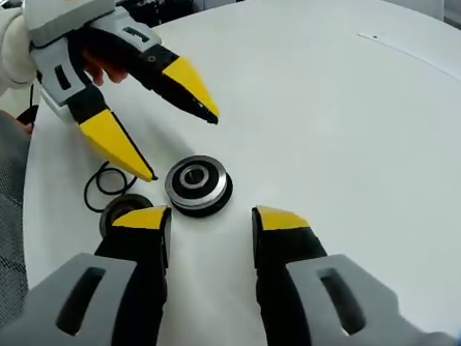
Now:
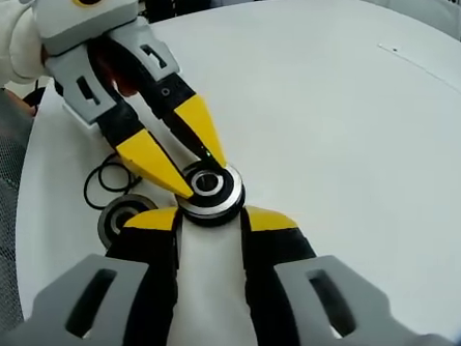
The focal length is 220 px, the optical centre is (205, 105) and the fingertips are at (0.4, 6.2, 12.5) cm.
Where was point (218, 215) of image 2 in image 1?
[205, 206]
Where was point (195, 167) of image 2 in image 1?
[184, 163]
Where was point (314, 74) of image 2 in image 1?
[294, 68]
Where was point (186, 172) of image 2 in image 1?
[176, 168]
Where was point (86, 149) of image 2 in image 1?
[84, 158]
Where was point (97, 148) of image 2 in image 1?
[94, 156]
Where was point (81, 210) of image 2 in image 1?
[81, 214]
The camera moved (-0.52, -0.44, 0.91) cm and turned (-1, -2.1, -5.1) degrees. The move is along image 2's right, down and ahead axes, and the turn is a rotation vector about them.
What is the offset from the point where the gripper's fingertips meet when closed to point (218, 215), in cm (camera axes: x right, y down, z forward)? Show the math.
Same point in image 1: (205, 206)
Lens distortion: too large to triangulate
Depth by eye ≈ 11.0 cm
Right of the camera ≈ 0.7 cm
Down from the camera ≈ 6.1 cm
Offset = (right, down, depth) − fingertips = (0.7, 6.1, 11.0) − (0.4, 6.2, 12.5) = (0.3, -0.1, -1.5) cm
Between the fingers? yes
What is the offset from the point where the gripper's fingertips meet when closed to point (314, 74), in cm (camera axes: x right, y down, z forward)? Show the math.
Same point in image 1: (294, 68)
Lens distortion: too large to triangulate
Depth by eye ≈ 24.5 cm
Right of the camera ≈ 13.4 cm
Down from the camera ≈ -3.8 cm
Offset = (right, down, depth) − fingertips = (13.4, -3.8, 24.5) − (0.4, 6.2, 12.5) = (13.0, -10.0, 12.0) cm
Between the fingers? no
